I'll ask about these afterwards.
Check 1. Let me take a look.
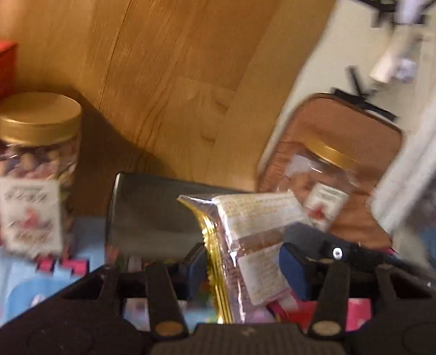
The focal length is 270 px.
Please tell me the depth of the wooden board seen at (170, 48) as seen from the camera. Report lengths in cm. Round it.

Around 29 centimeters

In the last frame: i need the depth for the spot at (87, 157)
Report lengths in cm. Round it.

Around 34 centimeters

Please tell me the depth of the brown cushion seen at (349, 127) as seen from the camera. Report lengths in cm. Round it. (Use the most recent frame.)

Around 43 centimeters

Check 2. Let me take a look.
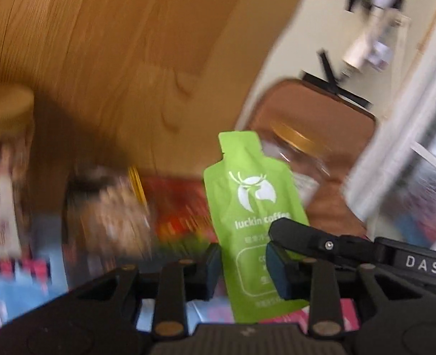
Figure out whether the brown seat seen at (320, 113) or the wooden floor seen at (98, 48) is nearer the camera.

The wooden floor

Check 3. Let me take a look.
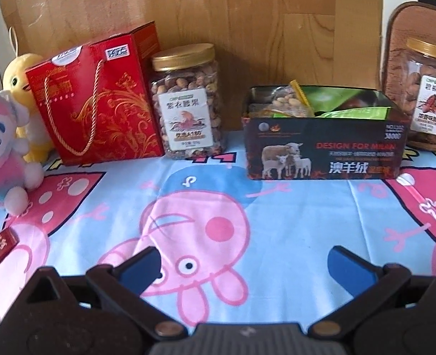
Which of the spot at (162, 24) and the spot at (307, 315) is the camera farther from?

The spot at (162, 24)

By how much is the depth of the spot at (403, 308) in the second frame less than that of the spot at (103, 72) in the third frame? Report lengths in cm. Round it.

26 centimeters

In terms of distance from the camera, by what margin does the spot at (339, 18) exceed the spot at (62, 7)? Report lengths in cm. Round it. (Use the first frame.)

Around 10 centimeters

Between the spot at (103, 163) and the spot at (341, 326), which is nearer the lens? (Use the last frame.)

The spot at (341, 326)

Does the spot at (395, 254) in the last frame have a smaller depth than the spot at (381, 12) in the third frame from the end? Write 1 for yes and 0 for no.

1

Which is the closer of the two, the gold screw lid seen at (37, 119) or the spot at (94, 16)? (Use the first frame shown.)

The gold screw lid seen at (37, 119)

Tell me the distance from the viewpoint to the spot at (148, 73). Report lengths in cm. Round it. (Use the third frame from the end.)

Around 30 centimeters

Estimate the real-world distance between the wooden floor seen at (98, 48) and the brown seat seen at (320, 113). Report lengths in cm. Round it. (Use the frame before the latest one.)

Around 36 centimeters

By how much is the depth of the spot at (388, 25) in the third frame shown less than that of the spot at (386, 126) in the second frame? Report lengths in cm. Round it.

23 centimeters

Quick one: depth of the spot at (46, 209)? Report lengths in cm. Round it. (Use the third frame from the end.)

Around 21 centimeters

